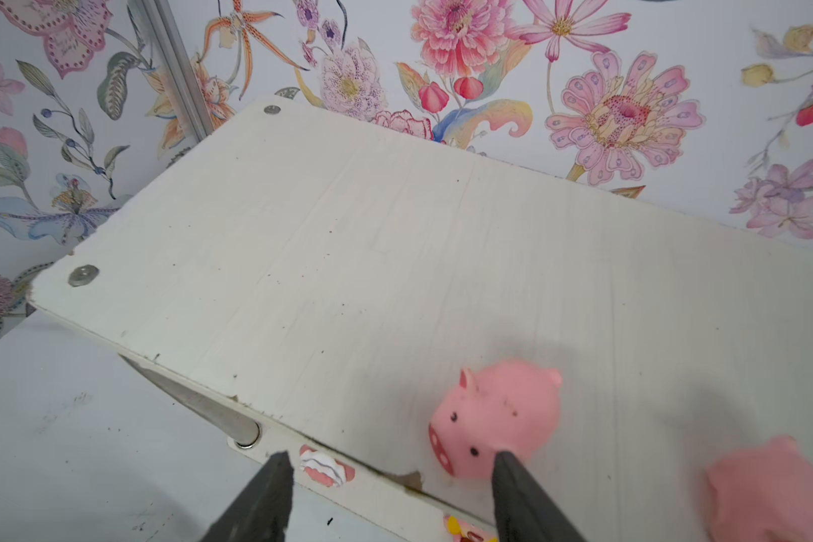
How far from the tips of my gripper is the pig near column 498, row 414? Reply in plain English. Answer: It's 4.2cm.
